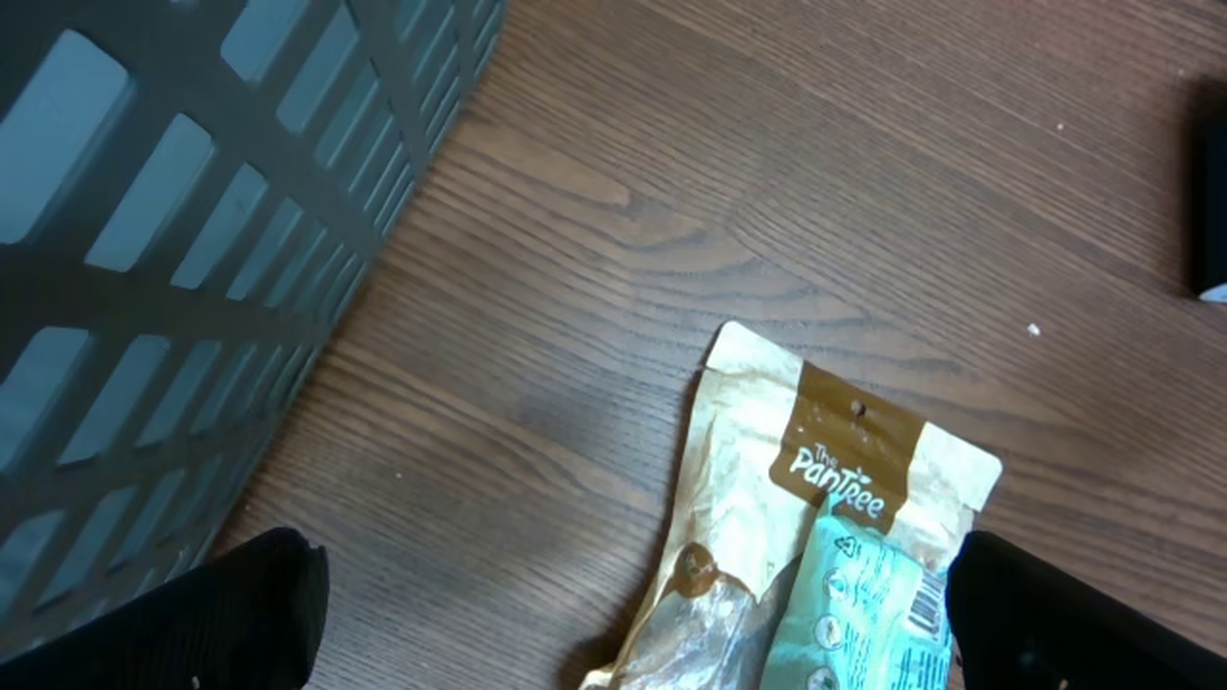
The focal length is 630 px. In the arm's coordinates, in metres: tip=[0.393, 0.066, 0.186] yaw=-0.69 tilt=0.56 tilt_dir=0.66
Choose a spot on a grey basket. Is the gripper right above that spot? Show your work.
Grey basket: at (223, 125)
Where the gripper would land: (557, 456)
Gap right in the picture: about -0.070 m
Gap up in the picture: about 0.075 m
Picture right, in the arm's axes = (cos(yaw), sin(yaw)) = (cos(-0.69), sin(-0.69)) = (0.771, -0.637)
Picture up, in the arm's axes = (-sin(yaw), cos(yaw)) = (0.637, 0.771)
Move = gap right * picture right + gap up * picture up = -0.070 * (0.771, -0.637) + 0.075 * (0.637, 0.771) = (-0.006, 0.102) m
New position = tip + move = (0.393, 0.066) + (-0.006, 0.102) = (0.387, 0.168) m
Distance to move = sqrt((-0.006)^2 + 0.102^2) = 0.102 m
Lined up (within 0.02 m)? 0.102 >= 0.02, so no
